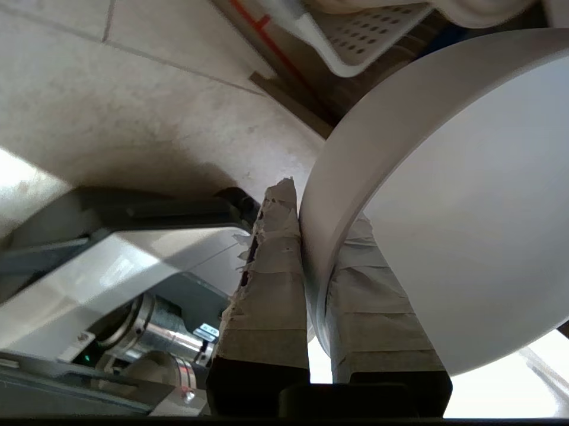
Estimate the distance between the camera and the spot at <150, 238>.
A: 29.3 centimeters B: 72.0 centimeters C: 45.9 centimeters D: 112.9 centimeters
C
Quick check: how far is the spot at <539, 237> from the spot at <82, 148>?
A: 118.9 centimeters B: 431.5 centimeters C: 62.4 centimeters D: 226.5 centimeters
C
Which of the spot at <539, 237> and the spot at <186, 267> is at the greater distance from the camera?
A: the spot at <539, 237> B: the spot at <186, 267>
B
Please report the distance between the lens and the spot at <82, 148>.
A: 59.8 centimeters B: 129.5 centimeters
A
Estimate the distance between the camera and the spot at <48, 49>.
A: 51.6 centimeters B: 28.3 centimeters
A
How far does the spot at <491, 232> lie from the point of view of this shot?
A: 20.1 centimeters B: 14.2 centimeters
B
